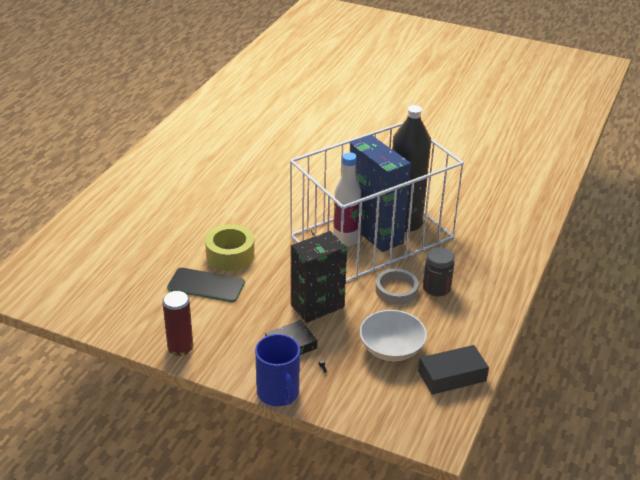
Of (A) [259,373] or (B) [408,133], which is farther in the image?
(B) [408,133]

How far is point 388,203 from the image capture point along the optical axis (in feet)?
7.030

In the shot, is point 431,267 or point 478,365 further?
point 431,267

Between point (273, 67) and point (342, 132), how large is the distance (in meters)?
0.424

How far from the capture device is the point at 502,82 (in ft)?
9.461

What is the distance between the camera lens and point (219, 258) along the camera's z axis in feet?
7.036

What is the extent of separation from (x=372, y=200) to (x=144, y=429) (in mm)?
930

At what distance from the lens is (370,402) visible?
1.857 metres

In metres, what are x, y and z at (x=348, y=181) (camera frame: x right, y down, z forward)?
(0.064, -0.131, 2.144)

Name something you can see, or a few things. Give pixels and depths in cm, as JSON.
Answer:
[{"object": "box", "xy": [453, 369], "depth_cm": 187.4}]

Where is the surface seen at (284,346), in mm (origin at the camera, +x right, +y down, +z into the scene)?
(-69, 206, 1856)

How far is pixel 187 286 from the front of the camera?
2105mm

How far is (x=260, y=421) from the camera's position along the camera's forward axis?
2608 mm

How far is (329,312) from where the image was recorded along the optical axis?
6.733 feet

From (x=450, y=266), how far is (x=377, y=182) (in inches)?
9.89

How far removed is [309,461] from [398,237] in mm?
678

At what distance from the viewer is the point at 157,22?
4.552m

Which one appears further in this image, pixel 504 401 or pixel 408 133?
pixel 504 401
